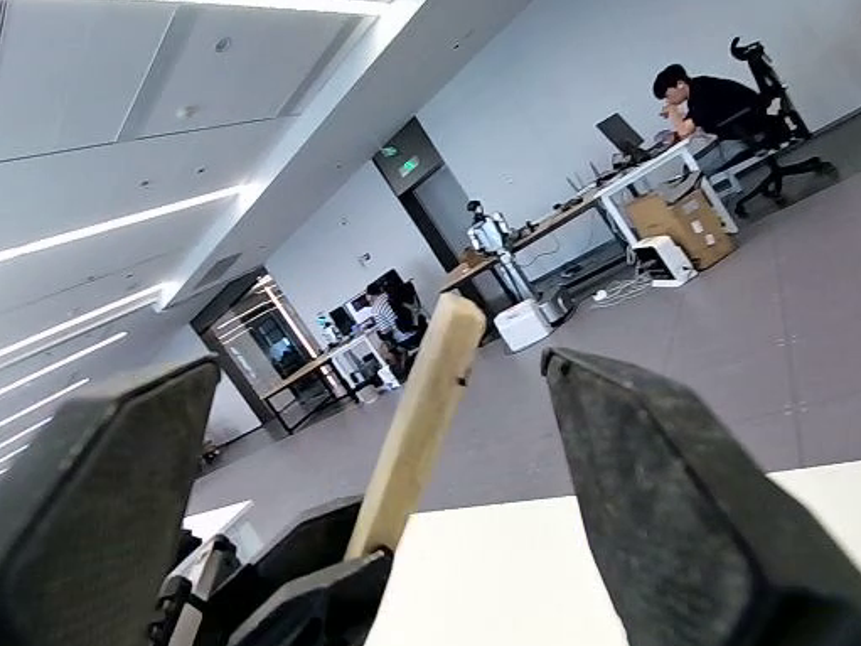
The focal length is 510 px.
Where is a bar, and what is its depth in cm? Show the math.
Pixel: (420, 403)
Endpoints: (368, 553), (469, 301)
Size in the image = sqrt((469 - 368)^2 + (553 - 301)^2) = 271 px
Actual size ≈ 9.9 cm
Depth = focal length * actual size / size in the image = 510 * 9.9 / 271 = 18.6 cm
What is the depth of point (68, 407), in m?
0.069
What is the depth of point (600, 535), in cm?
8.0
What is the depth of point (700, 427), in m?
0.064
